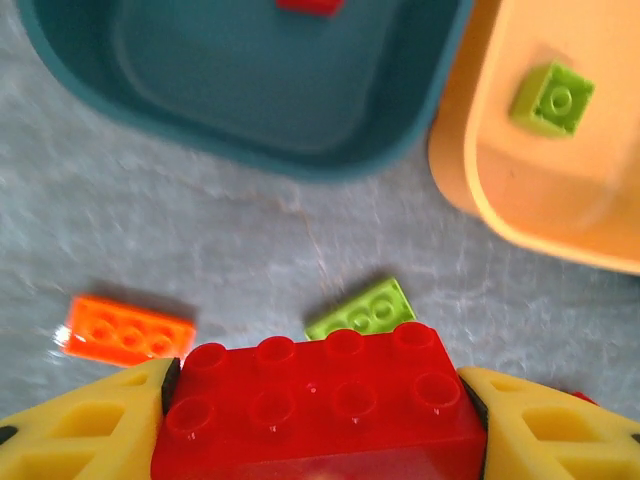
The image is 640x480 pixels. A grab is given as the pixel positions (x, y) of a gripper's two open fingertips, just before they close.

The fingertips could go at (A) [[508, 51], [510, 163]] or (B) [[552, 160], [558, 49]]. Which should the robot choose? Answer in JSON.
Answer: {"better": "B", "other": "slips"}

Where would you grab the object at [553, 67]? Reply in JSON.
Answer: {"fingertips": [[535, 173], [554, 30]]}

